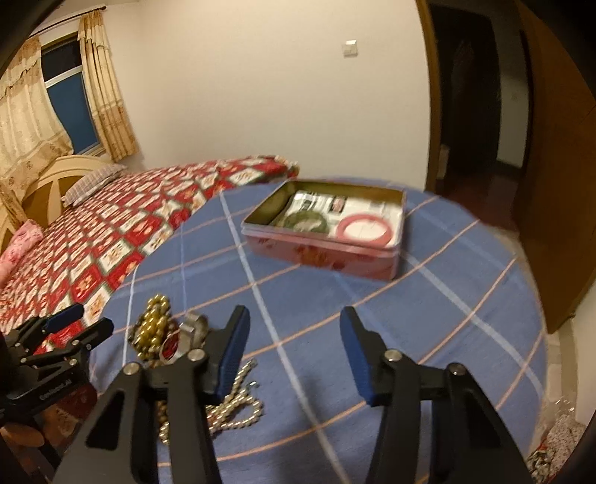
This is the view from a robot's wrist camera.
Looking through the camera, the spot at pixel [157, 311] is about 23cm away.
In camera coordinates, the spot at pixel [422, 235] has a depth of 28cm.
The distance of the spot at pixel [221, 75] from the spot at pixel [440, 333] is about 192cm.
Seen from the camera, the spot at pixel [440, 333] lies at a depth of 17cm.
Of the spot at pixel [480, 191] and the spot at pixel [347, 74], the camera is farther from the spot at pixel [480, 191].
The camera's distance to the spot at pixel [221, 75] comes out to 127cm.
